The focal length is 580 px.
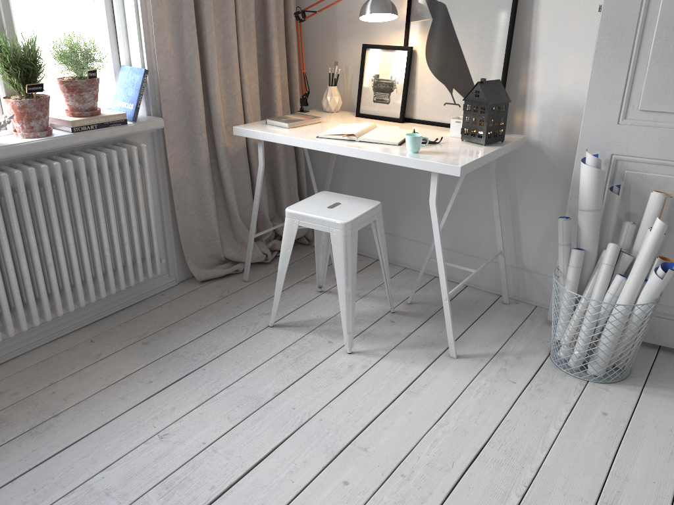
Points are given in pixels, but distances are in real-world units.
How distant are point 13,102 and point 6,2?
1.19ft

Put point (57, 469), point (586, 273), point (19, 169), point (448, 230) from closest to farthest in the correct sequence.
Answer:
1. point (57, 469)
2. point (19, 169)
3. point (586, 273)
4. point (448, 230)

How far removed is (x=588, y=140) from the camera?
2.22 meters

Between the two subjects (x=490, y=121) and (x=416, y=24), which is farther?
(x=416, y=24)

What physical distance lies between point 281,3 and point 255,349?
168 centimetres

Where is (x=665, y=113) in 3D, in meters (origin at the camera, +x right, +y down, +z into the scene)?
(1.17, -0.49, 2.08)

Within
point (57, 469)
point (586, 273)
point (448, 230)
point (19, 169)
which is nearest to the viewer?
point (57, 469)

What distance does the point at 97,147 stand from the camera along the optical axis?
2.35 metres

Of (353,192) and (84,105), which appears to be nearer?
(84,105)

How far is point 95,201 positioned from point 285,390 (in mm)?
1055

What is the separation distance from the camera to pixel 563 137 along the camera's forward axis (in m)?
2.42

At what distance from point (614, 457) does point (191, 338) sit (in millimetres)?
1606

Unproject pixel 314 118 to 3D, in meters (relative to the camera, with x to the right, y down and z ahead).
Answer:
(-0.10, -0.60, 2.65)

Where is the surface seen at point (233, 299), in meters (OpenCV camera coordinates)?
(-0.49, 0.23, 2.73)

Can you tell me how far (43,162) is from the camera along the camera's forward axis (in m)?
2.16

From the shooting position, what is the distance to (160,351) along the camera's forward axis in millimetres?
2321

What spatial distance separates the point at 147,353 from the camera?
231cm

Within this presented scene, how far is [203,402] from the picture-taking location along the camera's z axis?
203cm

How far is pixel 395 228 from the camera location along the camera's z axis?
10.0ft

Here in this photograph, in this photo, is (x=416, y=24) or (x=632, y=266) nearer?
(x=632, y=266)

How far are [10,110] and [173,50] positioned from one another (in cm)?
70

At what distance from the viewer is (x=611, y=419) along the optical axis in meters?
1.97

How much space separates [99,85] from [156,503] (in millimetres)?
1701
